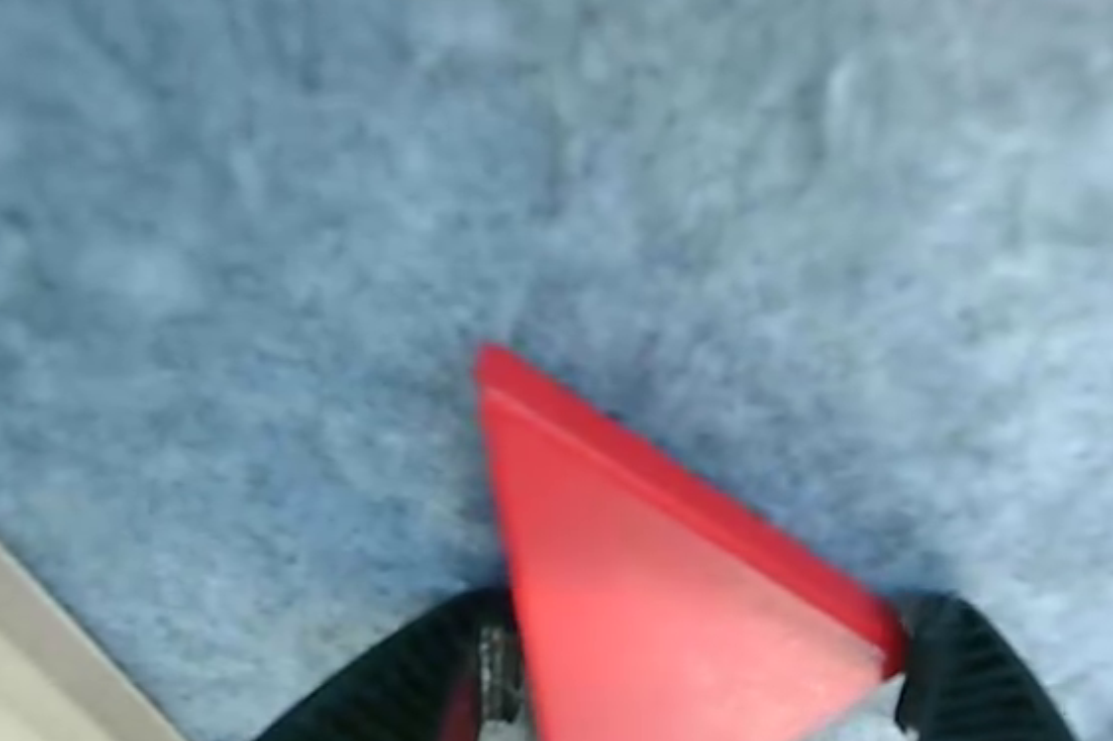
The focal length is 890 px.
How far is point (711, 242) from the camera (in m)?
0.086
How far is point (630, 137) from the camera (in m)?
0.080
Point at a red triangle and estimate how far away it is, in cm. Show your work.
Position in the image: (690, 642)
Edge pixels: (516, 615), (818, 560)
Size in the image = √((818 − 516)² + (615 − 560)²) = 307 px
True size ≈ 3.6 cm
Distance from the camera = focal length × true size ÷ size in the image = 890 × 3.6 ÷ 307 = 10.4 cm
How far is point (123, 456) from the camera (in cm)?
10.2
